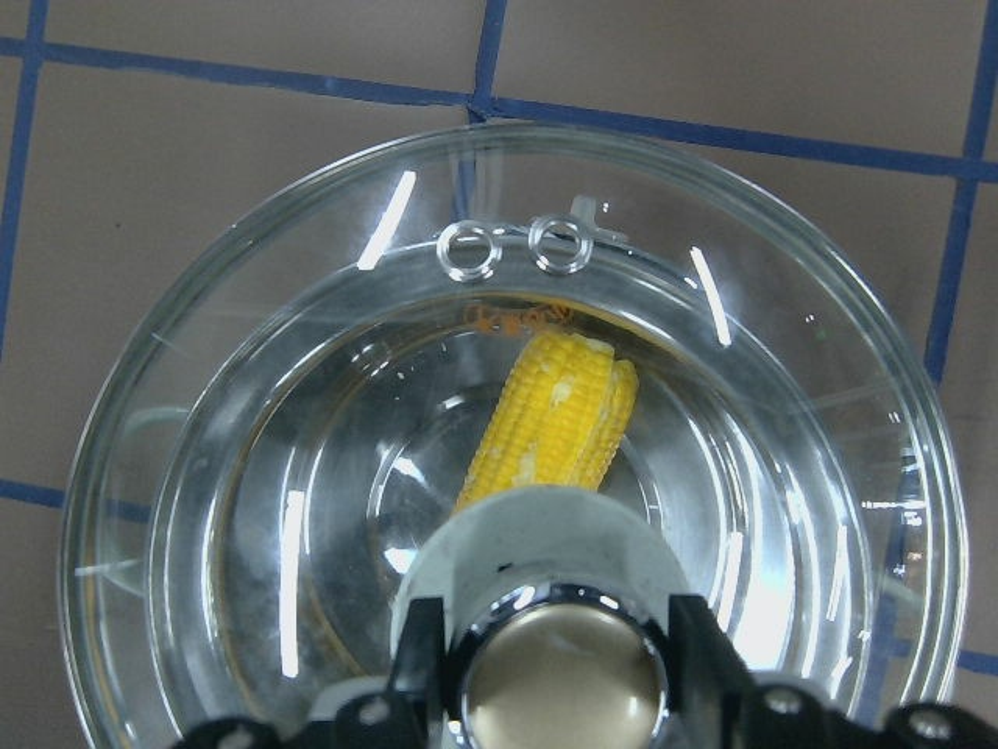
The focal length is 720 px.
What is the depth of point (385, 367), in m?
0.26
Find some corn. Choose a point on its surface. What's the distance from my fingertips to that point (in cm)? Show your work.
Where the fingertips would meet: pixel (557, 640), depth ≈ 16.0 cm
Corn: pixel (554, 412), depth ≈ 26.6 cm
Ahead = object depth - fingertip depth = 26.6 - 16.0 = 10.6 cm
Right of the fingertips ≈ 0.6 cm
Down from the fingertips ≈ -4.4 cm
Straight-line distance = √(ahead² + right² + down²) = √(10.6² + 0.6² + (-4.4)²) = 11.5 cm
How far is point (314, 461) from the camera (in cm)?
25.0
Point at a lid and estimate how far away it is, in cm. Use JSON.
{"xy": [283, 392], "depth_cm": 23.2}
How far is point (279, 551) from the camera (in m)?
0.24
